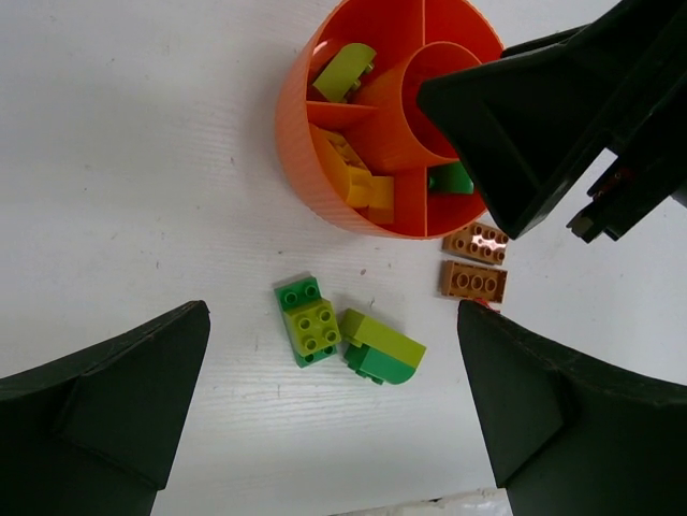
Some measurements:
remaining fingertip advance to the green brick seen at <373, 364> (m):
0.060
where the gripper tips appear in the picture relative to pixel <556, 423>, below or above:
above
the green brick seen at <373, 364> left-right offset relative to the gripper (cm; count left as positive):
-2.6
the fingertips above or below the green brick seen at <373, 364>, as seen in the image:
above
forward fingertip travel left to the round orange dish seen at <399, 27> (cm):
19.5
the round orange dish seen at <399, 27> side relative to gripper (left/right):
right
